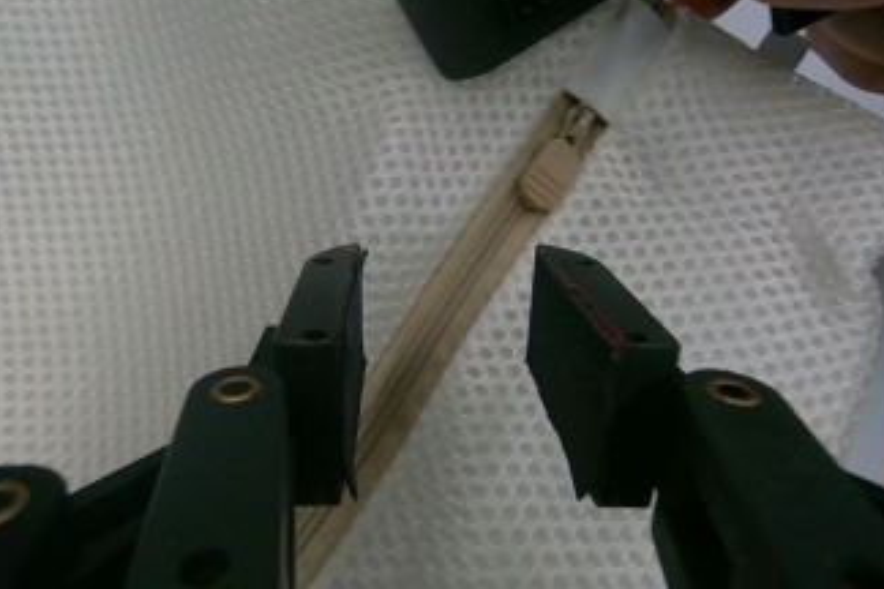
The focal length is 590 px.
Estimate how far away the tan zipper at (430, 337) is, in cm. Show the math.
Real size ≈ 1.3 cm
Endpoints: (405, 321), (453, 352)
Size in the image = √((453 - 405)² + (352 - 321)²) = 57 px
Distance = focal length · real size / size in the image = 590 · 1.3 / 57 = 13.5 cm
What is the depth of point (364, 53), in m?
0.144
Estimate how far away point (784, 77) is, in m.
0.136
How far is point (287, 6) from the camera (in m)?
0.144
